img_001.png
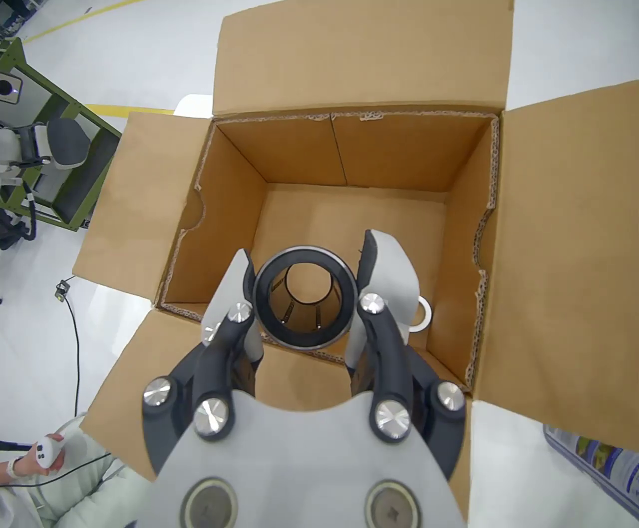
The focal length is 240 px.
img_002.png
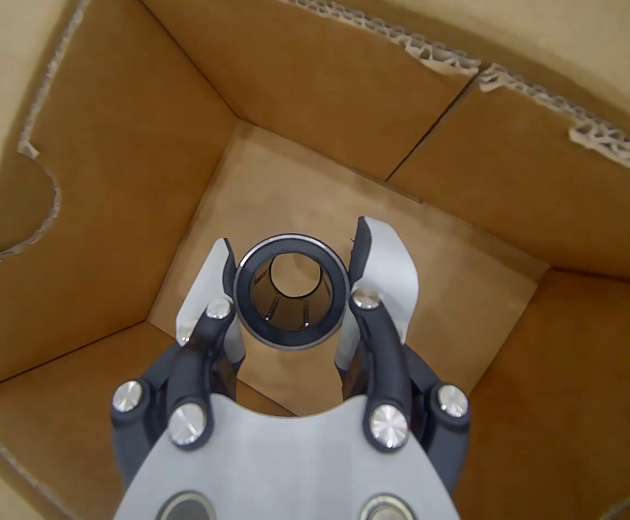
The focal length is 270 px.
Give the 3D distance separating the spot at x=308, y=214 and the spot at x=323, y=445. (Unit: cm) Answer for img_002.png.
18.6 centimeters
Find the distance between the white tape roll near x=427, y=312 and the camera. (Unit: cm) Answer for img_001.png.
30.7 centimeters
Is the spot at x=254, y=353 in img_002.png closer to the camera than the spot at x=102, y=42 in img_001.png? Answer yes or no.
yes
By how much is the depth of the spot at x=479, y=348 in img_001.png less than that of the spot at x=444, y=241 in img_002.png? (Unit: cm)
5.4 centimeters
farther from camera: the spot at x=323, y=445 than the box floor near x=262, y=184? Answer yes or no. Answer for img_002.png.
no
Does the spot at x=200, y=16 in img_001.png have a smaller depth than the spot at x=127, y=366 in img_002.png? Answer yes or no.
no
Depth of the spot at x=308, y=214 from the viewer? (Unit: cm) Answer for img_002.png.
22.6 centimeters
